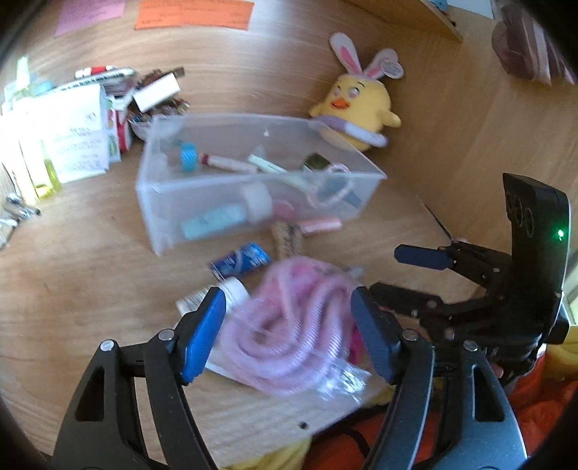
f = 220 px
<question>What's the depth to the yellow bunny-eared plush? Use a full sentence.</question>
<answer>The distance from the camera to the yellow bunny-eared plush comes out to 36 centimeters.</answer>
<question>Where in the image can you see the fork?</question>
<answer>I don't see any fork in this image.</answer>
